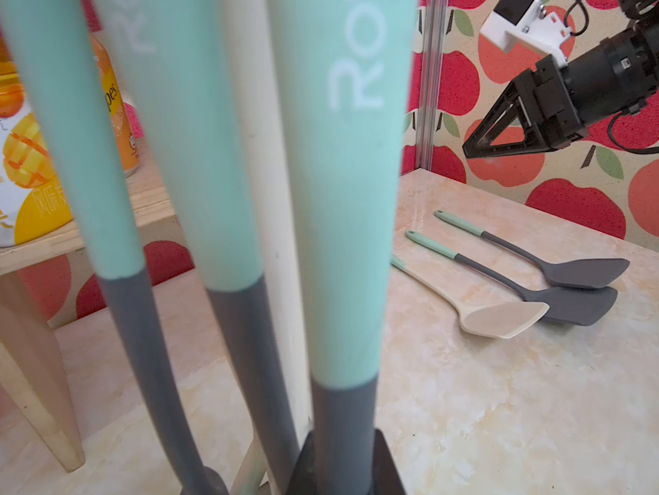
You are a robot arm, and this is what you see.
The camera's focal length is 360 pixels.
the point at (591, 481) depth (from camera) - 31 cm
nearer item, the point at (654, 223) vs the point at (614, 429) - The point at (614, 429)
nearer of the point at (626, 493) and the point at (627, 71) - The point at (627, 71)
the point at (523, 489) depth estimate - 31 cm
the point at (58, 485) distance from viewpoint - 34 cm
